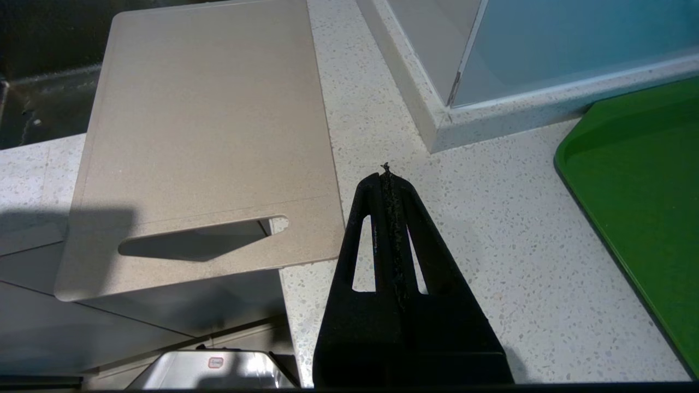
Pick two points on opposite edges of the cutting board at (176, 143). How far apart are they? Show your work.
Real span ≈ 24.4 cm
Edge pixels: (81, 159), (325, 119)
Span in pixels = √((325 − 81)² + (159 − 119)²) = 247 px
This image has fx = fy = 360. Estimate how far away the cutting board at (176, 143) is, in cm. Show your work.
Depth = focal length × real span / span in pixels = 360 × 24.4 / 247 = 35.6 cm
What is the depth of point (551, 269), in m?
0.297
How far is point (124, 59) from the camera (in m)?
0.419
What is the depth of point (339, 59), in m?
0.418
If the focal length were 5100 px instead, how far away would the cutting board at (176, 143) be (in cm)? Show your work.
Depth = focal length × real span / span in pixels = 5100 × 24.4 / 247 = 503.8 cm
